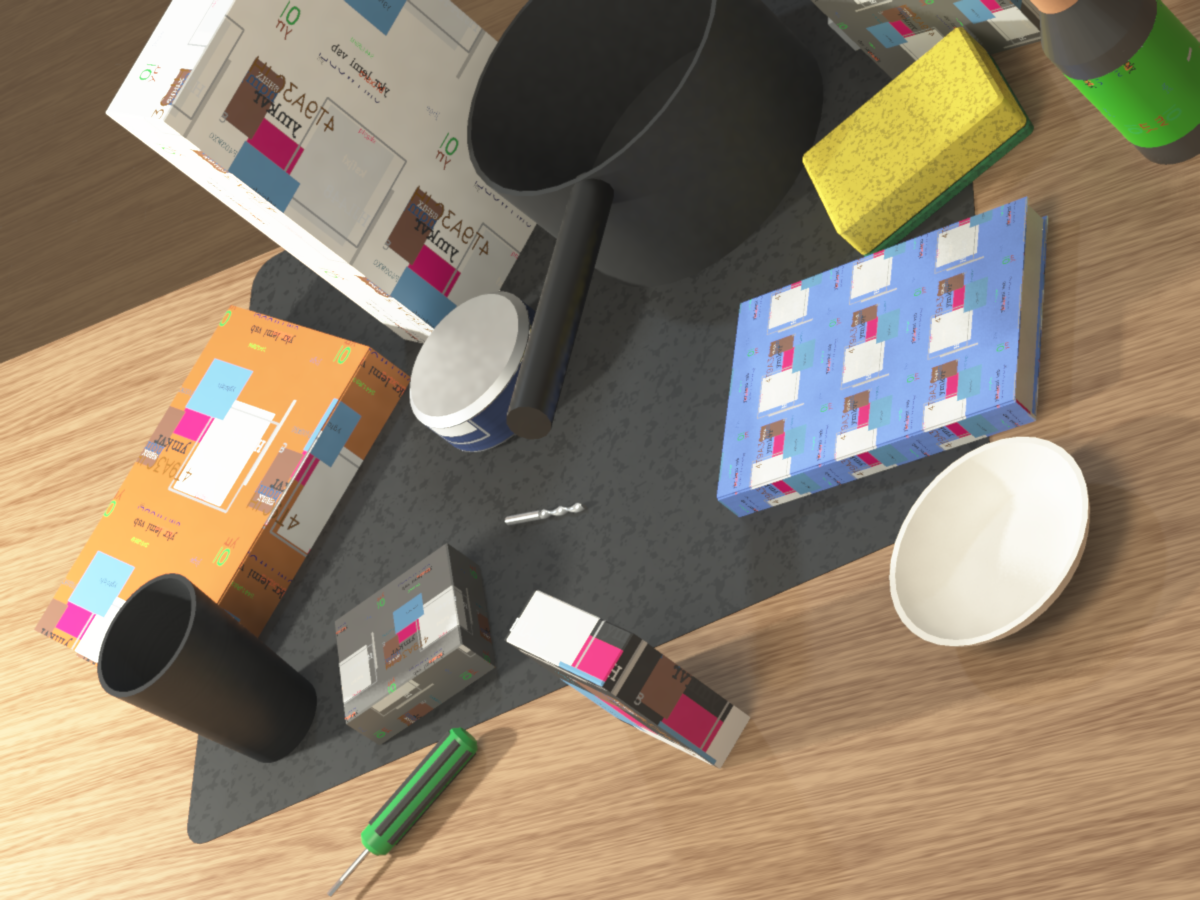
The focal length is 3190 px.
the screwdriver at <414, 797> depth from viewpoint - 1.59 metres
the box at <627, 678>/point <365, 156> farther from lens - point <365, 156>
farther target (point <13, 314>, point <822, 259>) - point <13, 314>
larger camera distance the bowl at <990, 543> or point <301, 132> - point <301, 132>
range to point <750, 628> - 1.51 metres
